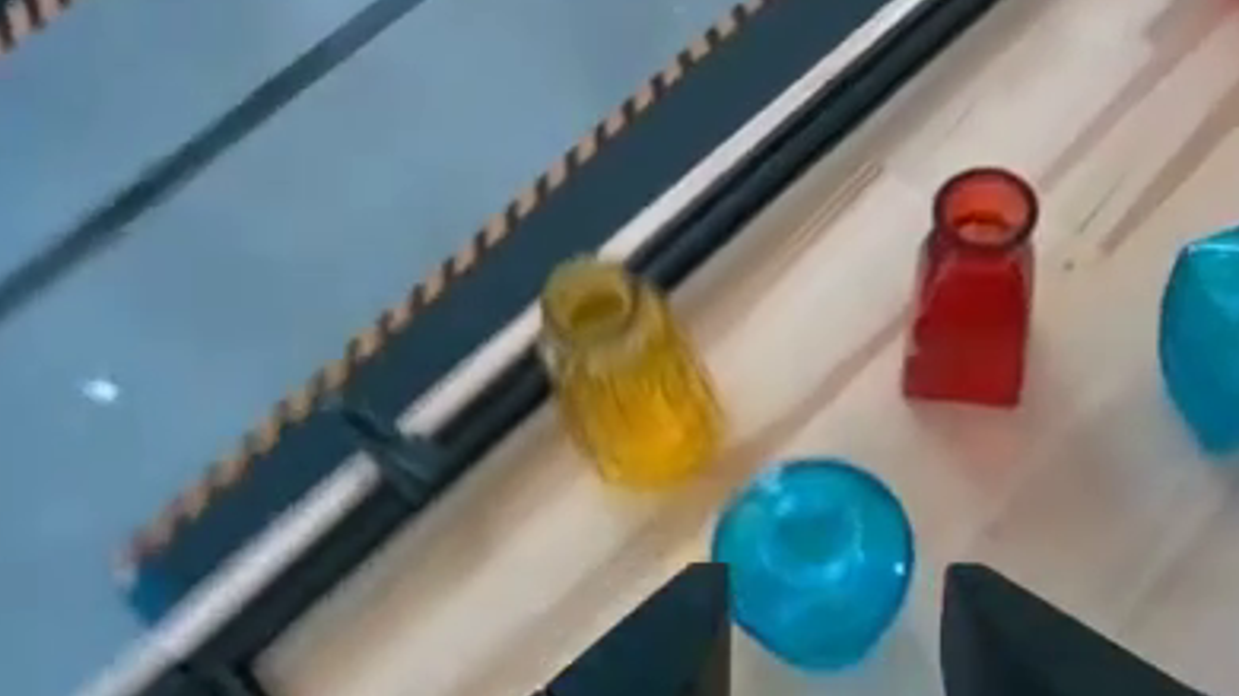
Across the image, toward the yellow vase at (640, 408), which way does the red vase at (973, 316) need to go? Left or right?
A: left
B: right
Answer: A: left
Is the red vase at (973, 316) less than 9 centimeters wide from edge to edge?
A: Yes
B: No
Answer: A: Yes
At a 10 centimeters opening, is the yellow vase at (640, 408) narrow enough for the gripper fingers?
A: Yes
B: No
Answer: A: Yes
